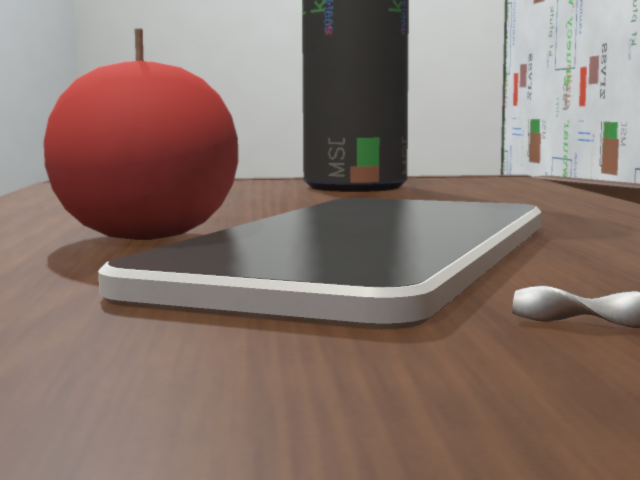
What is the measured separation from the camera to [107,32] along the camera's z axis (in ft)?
12.705

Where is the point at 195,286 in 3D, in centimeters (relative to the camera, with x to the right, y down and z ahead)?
(-2.5, 0.9, 18.4)

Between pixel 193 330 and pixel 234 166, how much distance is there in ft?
0.388

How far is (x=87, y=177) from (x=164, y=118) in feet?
0.092

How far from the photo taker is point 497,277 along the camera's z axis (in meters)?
0.223

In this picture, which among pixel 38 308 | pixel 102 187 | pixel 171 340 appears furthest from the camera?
pixel 102 187

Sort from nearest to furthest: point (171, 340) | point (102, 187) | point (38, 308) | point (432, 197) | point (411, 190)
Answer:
point (171, 340) < point (38, 308) < point (102, 187) < point (432, 197) < point (411, 190)

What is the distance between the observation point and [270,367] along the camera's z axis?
0.148m

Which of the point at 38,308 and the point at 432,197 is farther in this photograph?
the point at 432,197

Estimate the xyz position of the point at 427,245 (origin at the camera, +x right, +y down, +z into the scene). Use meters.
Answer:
(0.026, 0.001, 0.221)

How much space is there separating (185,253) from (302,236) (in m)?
0.038

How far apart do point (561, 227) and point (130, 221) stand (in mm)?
146

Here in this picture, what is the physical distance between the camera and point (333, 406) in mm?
129

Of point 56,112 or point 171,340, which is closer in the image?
point 171,340

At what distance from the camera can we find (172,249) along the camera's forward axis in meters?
0.217

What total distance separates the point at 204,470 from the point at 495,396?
47 mm

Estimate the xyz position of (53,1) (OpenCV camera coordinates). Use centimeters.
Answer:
(-112.7, -100.8, 382.5)

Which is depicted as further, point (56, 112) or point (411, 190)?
point (411, 190)

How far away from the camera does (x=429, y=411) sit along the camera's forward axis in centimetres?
12.6

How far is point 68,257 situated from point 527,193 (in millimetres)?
244

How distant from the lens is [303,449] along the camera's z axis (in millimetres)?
113

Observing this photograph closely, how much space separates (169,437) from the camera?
0.117 m

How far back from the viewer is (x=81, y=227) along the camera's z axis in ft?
1.047
